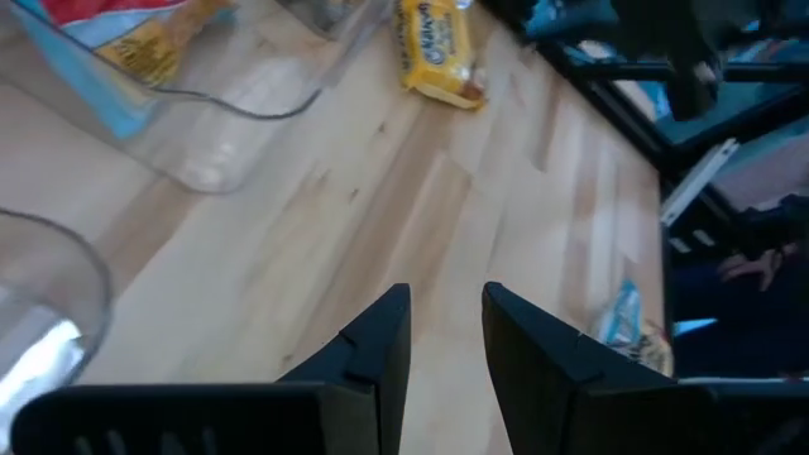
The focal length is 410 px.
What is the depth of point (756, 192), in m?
0.710
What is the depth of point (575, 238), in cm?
47.4
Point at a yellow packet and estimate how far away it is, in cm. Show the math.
Location: (439, 71)
Edges: (400, 58), (473, 49)
Apparent size = sqrt((473 - 400)^2 + (58 - 49)^2) = 74 px
Physical size: about 7.5 cm
Depth = focal length * physical size / apparent size = 410 * 7.5 / 74 = 41.6 cm
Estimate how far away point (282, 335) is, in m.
0.254
